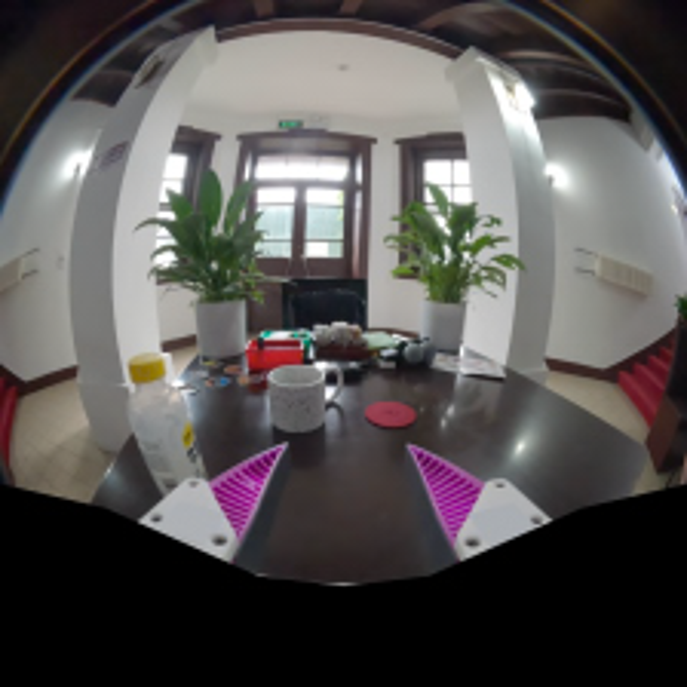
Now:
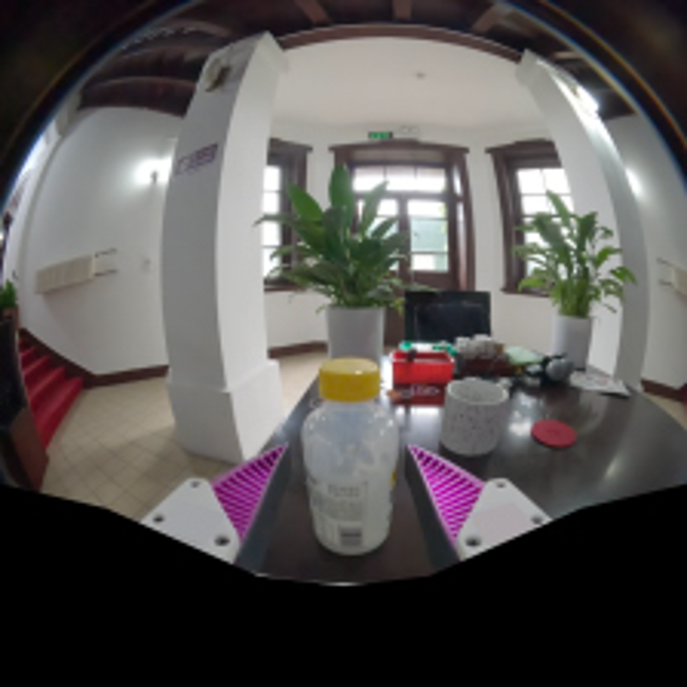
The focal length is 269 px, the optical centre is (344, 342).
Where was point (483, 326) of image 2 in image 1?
[356, 313]
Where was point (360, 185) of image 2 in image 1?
[261, 173]
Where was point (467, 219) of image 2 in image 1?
[364, 207]
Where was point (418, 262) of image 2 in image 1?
[312, 249]
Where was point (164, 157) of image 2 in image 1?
[87, 150]
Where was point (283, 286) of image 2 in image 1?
[180, 276]
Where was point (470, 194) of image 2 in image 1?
[371, 183]
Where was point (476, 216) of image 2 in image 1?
[374, 204]
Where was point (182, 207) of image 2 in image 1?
[90, 206]
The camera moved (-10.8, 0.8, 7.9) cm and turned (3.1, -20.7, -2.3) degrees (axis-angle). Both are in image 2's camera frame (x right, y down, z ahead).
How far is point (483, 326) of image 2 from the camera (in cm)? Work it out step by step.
Same point in image 1: (356, 313)
Lens distortion: too large to triangulate
Estimated depth ≈ 105.1 cm
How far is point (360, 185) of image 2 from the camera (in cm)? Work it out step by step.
Same point in image 1: (261, 173)
Lens distortion: too large to triangulate
Estimated depth ≈ 343.8 cm
